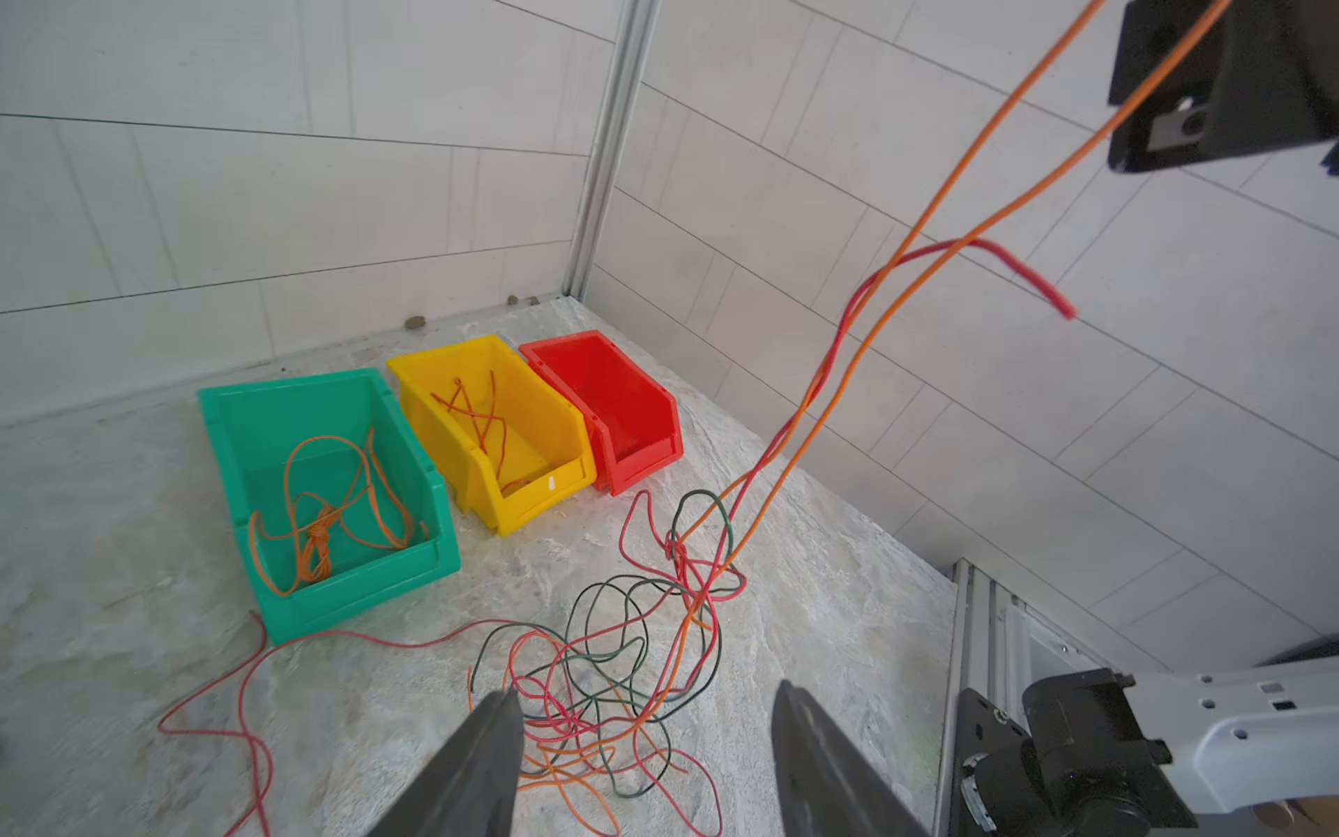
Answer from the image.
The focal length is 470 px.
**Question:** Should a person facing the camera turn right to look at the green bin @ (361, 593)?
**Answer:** Yes.

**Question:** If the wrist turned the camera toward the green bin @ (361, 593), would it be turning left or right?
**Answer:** Left.

